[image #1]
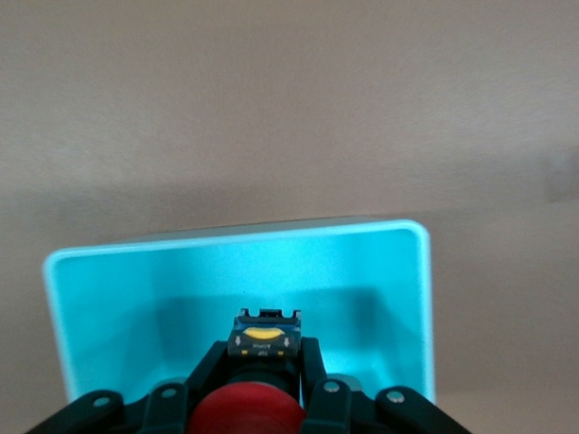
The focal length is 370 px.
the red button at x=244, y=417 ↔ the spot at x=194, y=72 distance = 0.168 m
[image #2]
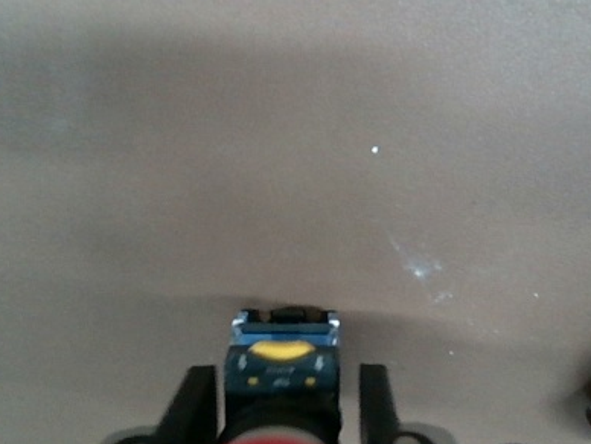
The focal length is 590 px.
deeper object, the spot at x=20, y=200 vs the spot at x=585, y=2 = the spot at x=20, y=200
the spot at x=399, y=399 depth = 0.189 m
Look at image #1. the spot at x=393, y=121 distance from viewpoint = 0.197 m
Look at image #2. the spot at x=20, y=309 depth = 0.187 m
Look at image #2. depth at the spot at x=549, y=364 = 0.182 m
